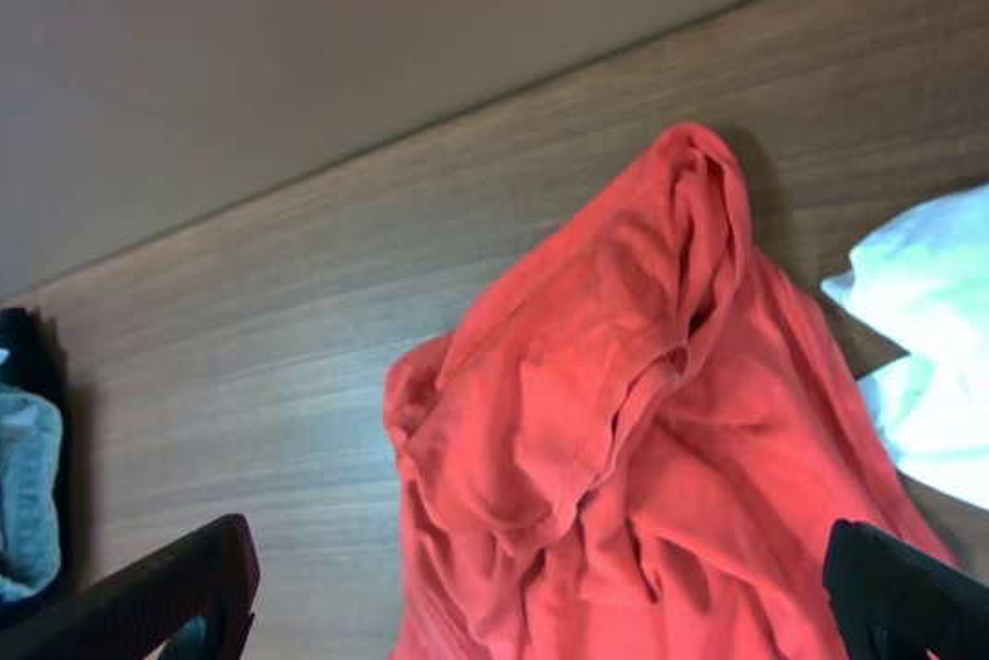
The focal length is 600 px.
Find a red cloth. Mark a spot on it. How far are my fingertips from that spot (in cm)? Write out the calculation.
Where the fingertips would meet: pixel (551, 547), depth ≈ 9.5 cm
Red cloth: pixel (641, 455), depth ≈ 29.8 cm
Ahead = object depth − fingertip depth = 29.8 − 9.5 = 20.3 cm
Right of the fingertips ≈ 4.5 cm
Down from the fingertips ≈ 2.9 cm
Distance = √(ahead² + right² + down²) = √(20.3² + 4.5² + 2.9²) = 21.0 cm
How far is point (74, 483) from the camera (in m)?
0.55
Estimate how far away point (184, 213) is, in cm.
48.7
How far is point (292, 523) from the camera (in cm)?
42.8
